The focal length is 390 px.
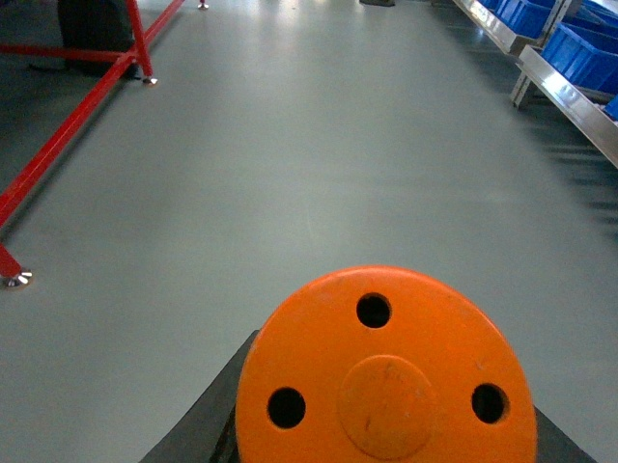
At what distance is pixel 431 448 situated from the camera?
0.211ft

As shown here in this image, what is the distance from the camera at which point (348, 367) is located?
0.07 meters

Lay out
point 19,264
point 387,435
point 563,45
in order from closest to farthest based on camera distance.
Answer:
point 387,435 < point 19,264 < point 563,45

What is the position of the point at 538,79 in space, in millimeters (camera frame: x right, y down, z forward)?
(1122, -808, 1917)

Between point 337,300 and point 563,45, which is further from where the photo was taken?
point 563,45

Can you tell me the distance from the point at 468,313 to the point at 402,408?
0.02 meters

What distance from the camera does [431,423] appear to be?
6.4cm

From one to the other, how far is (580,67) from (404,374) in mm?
2173

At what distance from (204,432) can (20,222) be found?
167.7cm

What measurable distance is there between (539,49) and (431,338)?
258.2cm

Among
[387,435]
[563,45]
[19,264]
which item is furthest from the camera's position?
[563,45]

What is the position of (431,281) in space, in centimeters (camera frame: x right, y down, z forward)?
(2.1, 0.7, 6.8)

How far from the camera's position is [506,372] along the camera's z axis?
66mm

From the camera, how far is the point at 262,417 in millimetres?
66

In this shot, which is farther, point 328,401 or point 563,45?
point 563,45

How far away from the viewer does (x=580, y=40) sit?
1708 mm

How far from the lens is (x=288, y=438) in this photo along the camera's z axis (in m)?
0.07

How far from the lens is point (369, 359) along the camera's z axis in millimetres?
66

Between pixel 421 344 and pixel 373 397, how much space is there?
12mm

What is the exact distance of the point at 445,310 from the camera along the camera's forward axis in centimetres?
6.6

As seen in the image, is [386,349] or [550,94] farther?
[550,94]

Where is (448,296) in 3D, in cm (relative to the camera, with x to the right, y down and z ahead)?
(2.3, 1.0, 6.7)
